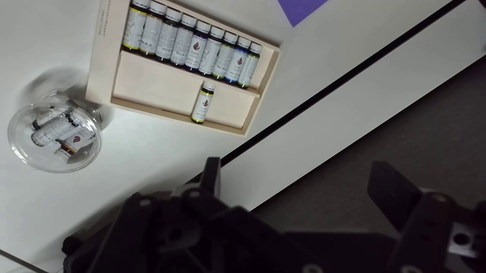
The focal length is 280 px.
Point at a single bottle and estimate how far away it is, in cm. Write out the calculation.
Location: (202, 104)
Opposite edges: (195, 123), (210, 82)
Size in the image = √((210 - 195)² + (123 - 82)²) = 44 px
Real size ≈ 8.2 cm
Depth = focal length · real size / size in the image = 280 · 8.2 / 44 = 52.2 cm
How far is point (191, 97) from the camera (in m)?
0.506
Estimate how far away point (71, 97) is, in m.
0.454
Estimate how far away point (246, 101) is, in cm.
53.4
